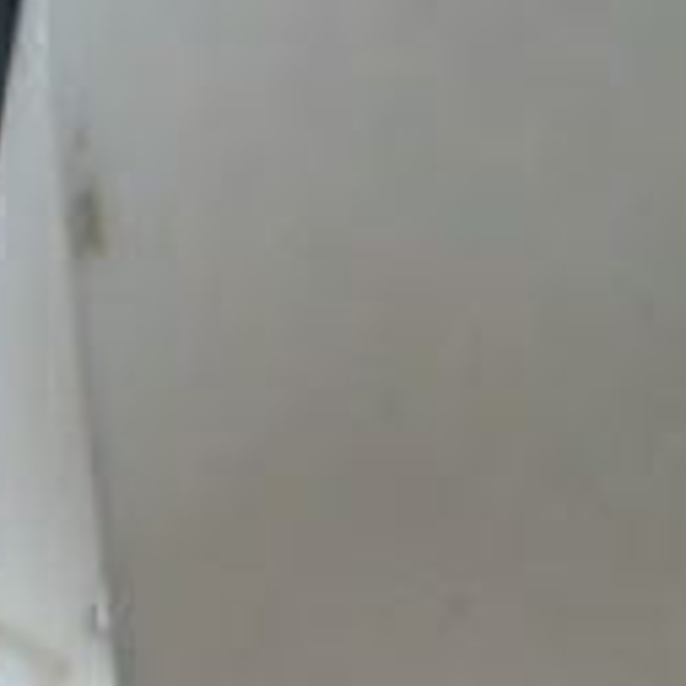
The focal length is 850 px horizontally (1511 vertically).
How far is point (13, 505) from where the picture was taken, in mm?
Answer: 95
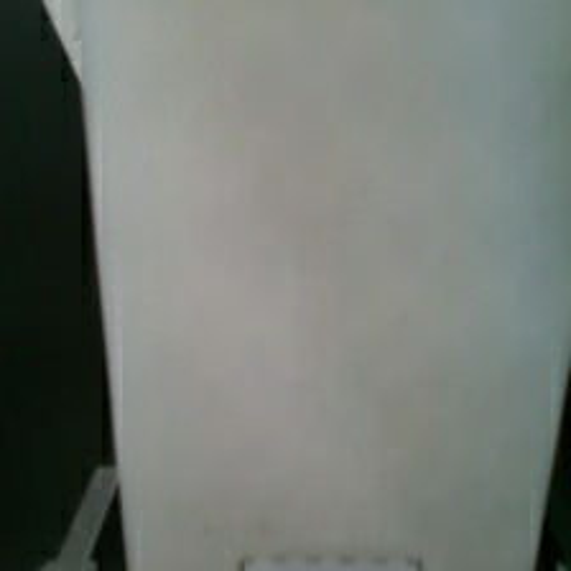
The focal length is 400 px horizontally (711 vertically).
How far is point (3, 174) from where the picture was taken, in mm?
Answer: 226
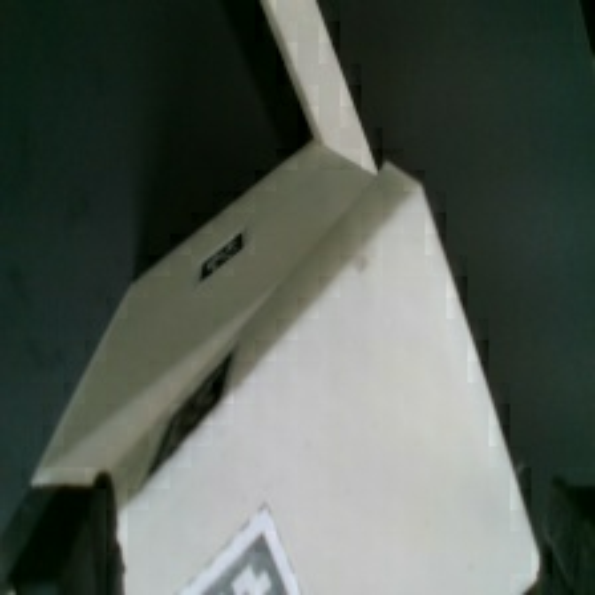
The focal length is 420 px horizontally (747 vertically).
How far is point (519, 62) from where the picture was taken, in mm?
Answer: 275
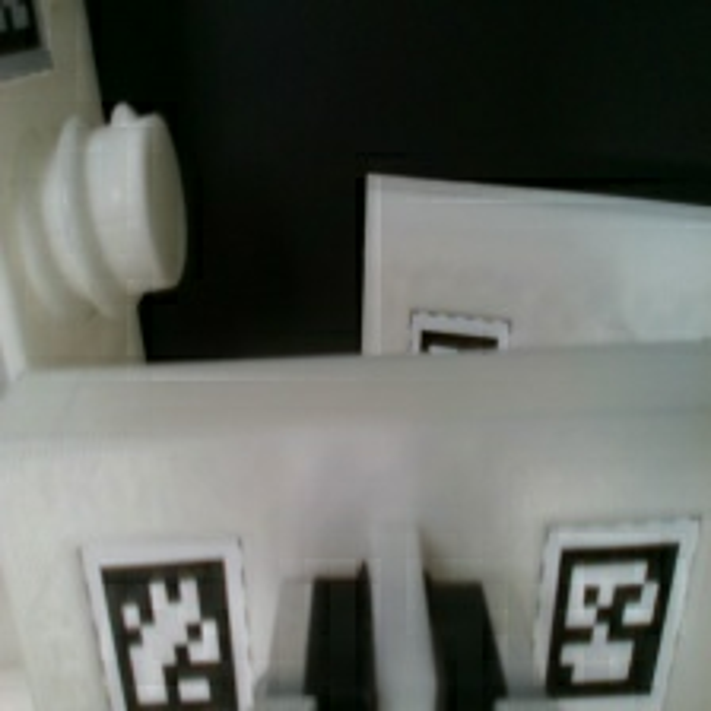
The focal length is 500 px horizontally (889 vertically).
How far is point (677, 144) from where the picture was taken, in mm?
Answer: 129
